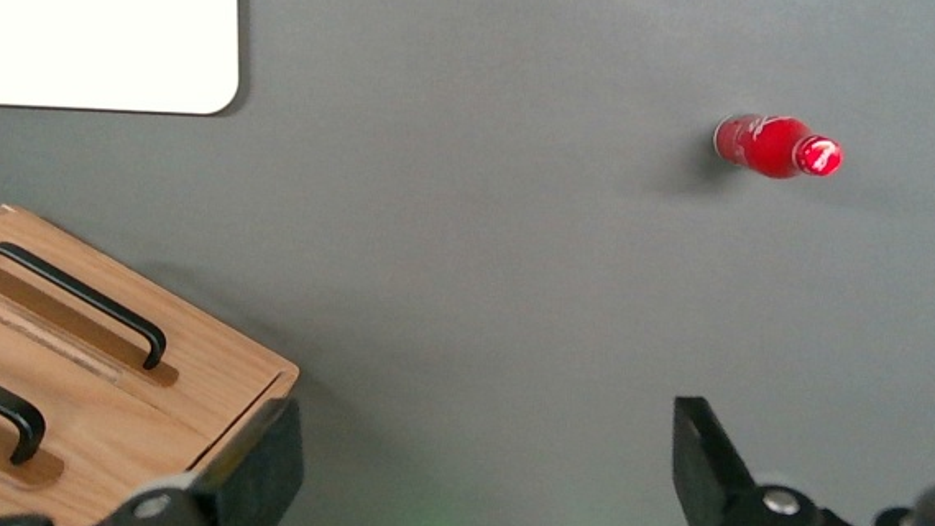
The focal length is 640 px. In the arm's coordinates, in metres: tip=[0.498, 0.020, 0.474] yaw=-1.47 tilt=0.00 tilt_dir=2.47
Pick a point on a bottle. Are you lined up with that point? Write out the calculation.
Bottle: at (781, 148)
Going straight down, the gripper lands at: (512, 184)
Error right in the picture ≈ 0.206 m
Error up in the picture ≈ 0.039 m
Picture right, in the arm's axes = (cos(yaw), sin(yaw)) = (cos(-1.47), sin(-1.47)) = (0.101, -0.995)
Picture up, in the arm's axes = (-sin(yaw), cos(yaw)) = (0.995, 0.101)
Move = error right × picture right + error up × picture up = 0.206 × (0.101, -0.995) + 0.039 × (0.995, 0.101) = (0.060, -0.201) m
Target = tip + move = (0.498, 0.020) + (0.060, -0.201) = (0.558, -0.181) m
Distance to move = √(0.060² + (-0.201)²) = 0.210 m
Lined up (within 0.02 m)? 0.210 ≥ 0.02, so no
